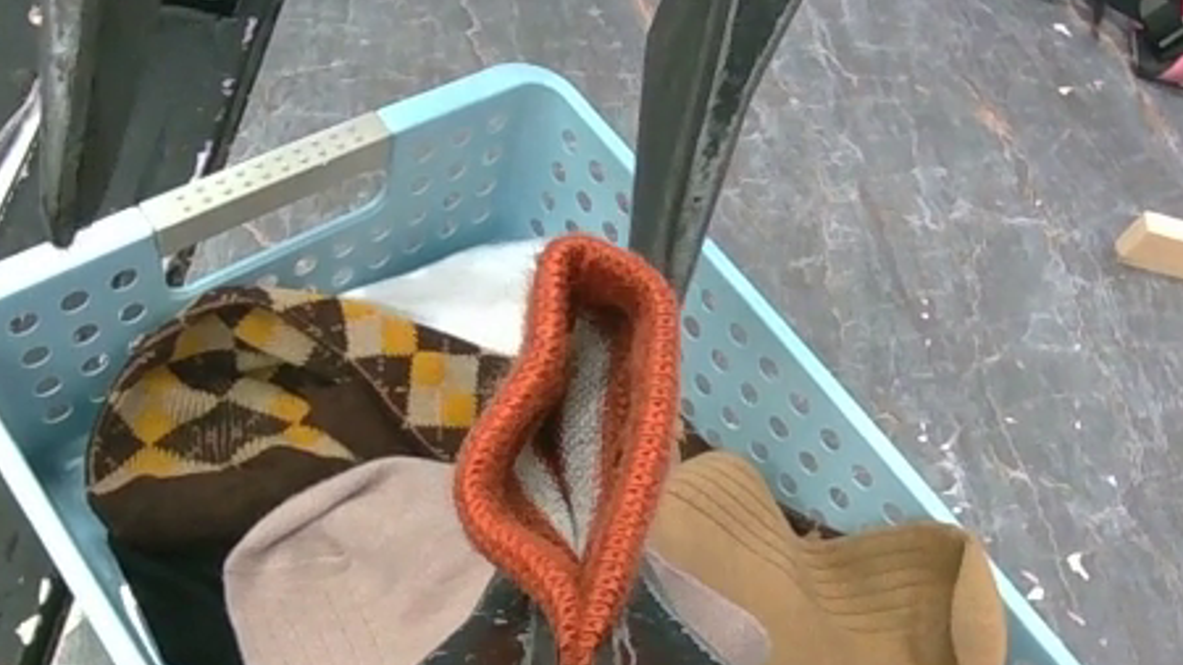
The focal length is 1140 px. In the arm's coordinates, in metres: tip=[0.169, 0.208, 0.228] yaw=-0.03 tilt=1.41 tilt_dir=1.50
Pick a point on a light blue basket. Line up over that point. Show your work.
Light blue basket: at (508, 164)
Where the gripper would land: (579, 546)
Gap right in the image ≈ 0.015 m (measured in the arm's xy plane; from this camera angle, the point appears left of the landing spot)
Gap up in the image ≈ 0.218 m
Image right, in the arm's axes = (cos(yaw), sin(yaw)) = (cos(-0.03), sin(-0.03)) = (1.000, -0.030)
Image up, in the arm's axes = (-sin(yaw), cos(yaw)) = (0.030, 1.000)
Move = gap right × image right + gap up × image up = 0.015 × (1.000, -0.030) + 0.218 × (0.030, 1.000) = (0.022, 0.218) m
Target = tip + move = (0.169, 0.208) + (0.022, 0.218) = (0.191, 0.426) m
Distance to move = √(0.022² + 0.218²) = 0.219 m
Lined up before the move (within 0.02 m)? 0.219 ≥ 0.02, so no
